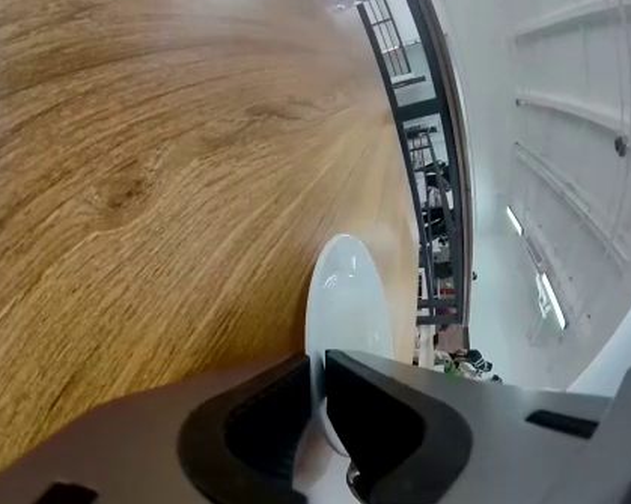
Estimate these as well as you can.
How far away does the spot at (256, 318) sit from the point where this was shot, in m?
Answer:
0.108 m
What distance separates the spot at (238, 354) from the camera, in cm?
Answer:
9.6 cm
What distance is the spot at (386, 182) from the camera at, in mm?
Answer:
390 mm
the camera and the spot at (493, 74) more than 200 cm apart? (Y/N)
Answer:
Y
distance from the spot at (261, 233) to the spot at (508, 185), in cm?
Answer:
612.0 cm
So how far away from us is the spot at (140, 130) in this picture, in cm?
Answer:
6.2 cm
